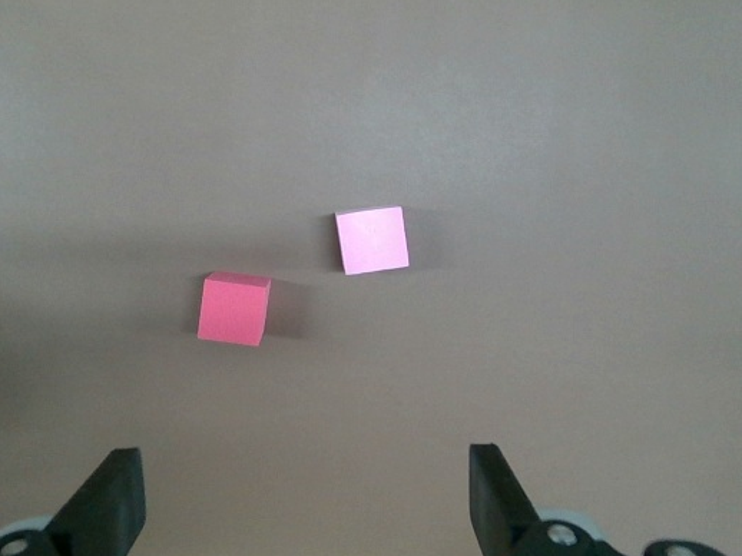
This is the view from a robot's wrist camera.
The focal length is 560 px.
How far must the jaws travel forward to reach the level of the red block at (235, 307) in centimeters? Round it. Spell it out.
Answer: thirty-seven centimetres
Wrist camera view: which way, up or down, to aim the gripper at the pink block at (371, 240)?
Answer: up
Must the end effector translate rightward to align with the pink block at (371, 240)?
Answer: yep
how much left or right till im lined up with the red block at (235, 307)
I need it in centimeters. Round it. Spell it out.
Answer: left by nine centimetres
